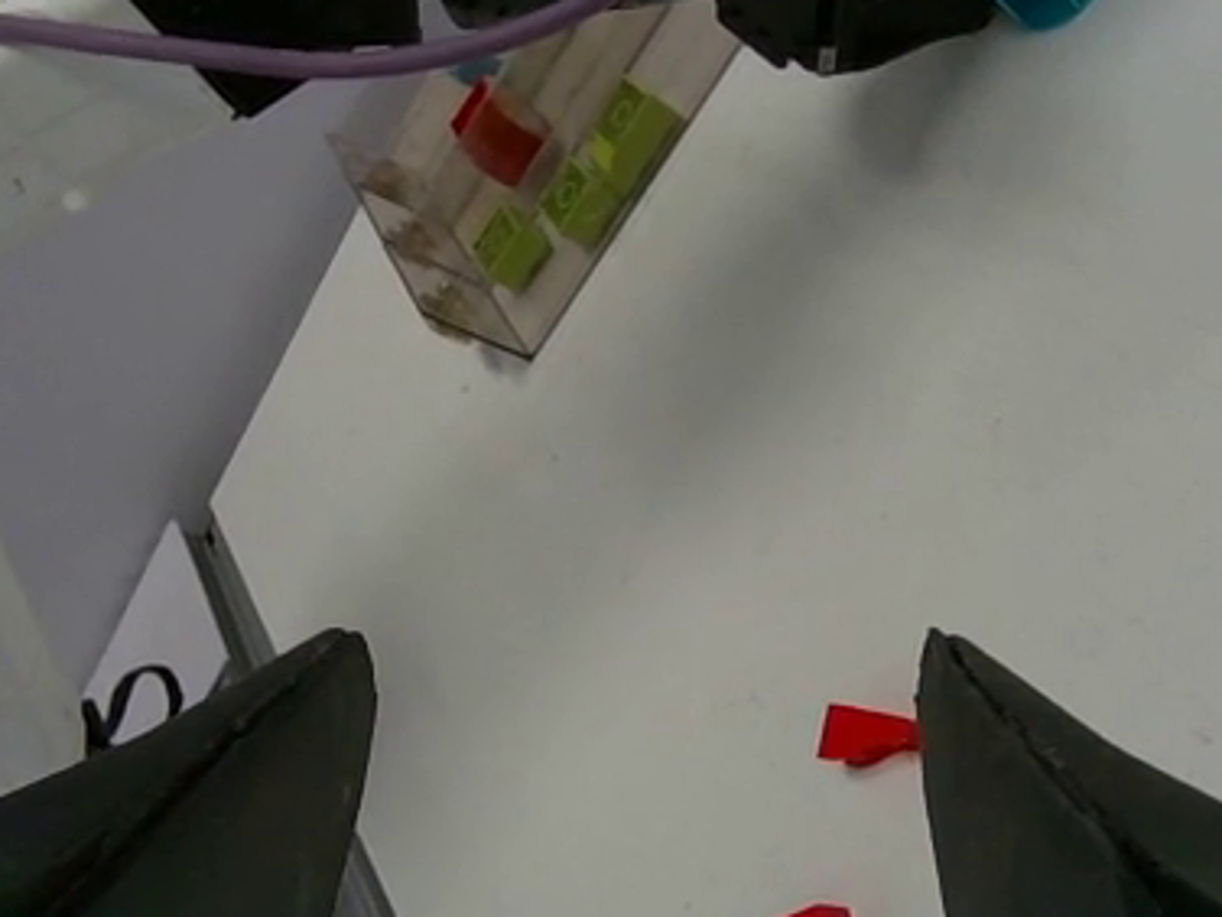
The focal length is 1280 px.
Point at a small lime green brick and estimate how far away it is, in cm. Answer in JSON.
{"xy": [638, 125], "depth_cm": 60.9}
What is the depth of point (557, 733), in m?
0.55
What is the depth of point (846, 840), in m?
0.42
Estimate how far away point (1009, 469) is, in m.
0.42
